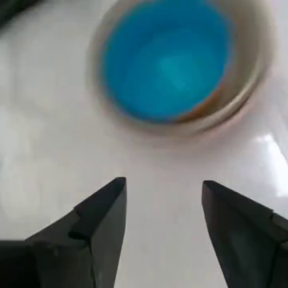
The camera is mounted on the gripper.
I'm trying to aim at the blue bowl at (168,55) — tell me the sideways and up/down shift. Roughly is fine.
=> I'd say 2cm to the right and 5cm up.
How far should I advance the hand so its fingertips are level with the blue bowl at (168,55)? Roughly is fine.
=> About 22cm.
